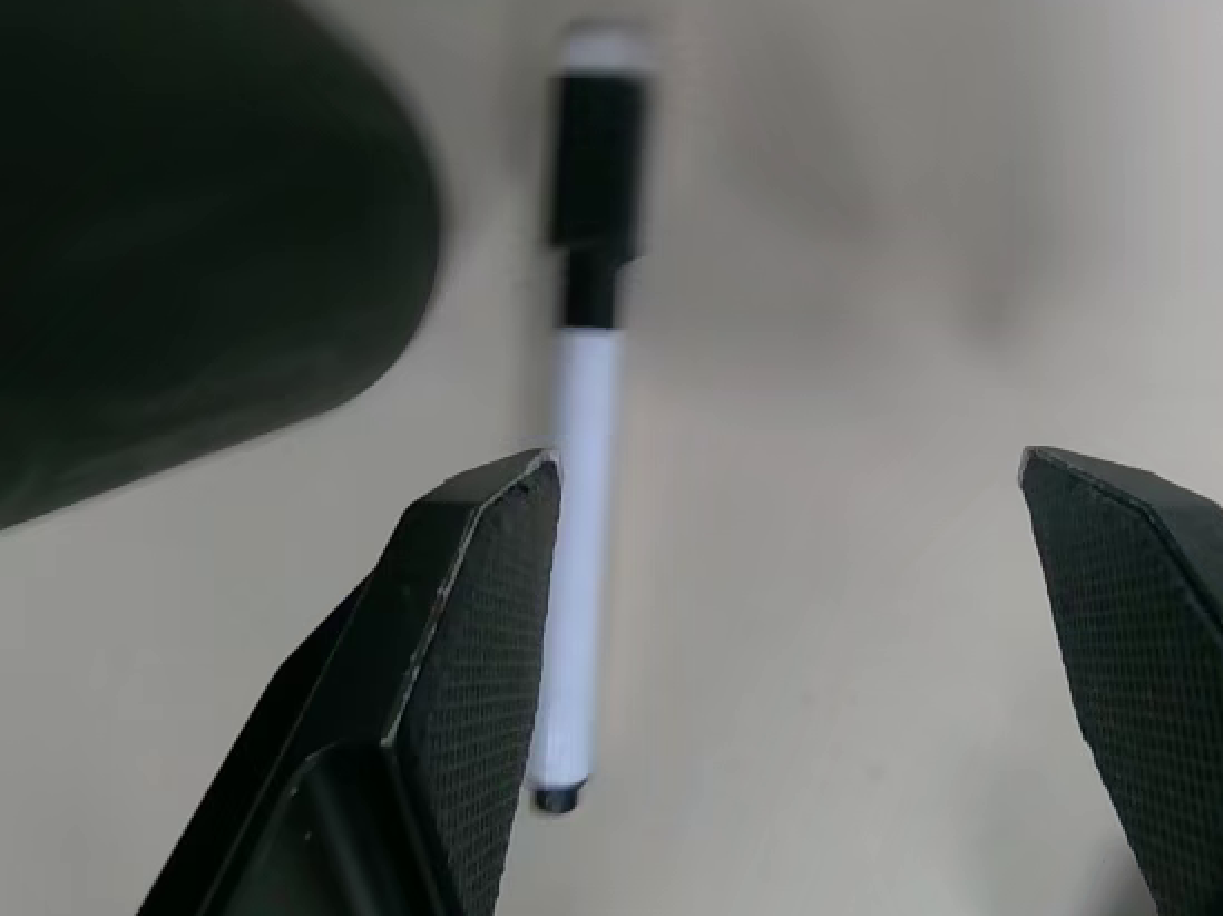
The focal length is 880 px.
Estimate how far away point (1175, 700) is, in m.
0.069
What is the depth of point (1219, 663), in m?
0.063
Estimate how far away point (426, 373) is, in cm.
12.7
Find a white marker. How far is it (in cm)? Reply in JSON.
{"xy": [607, 65], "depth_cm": 11.6}
